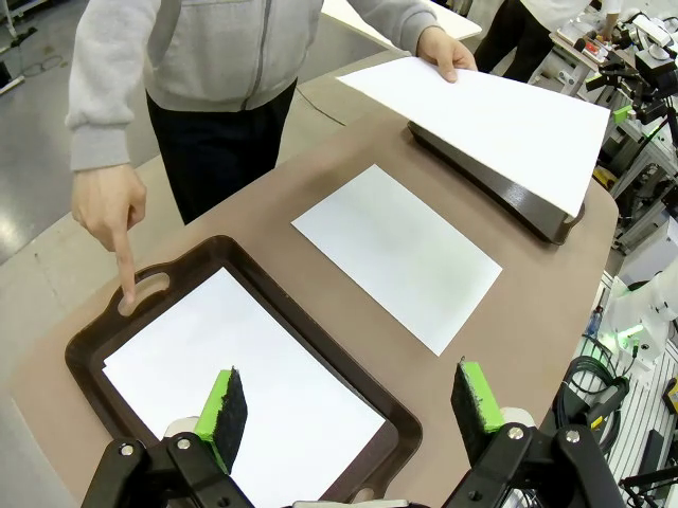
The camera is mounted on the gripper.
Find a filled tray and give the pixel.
(79, 355)
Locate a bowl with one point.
Not visible
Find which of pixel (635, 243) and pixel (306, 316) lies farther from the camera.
pixel (635, 243)
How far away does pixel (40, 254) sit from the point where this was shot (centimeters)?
127.2
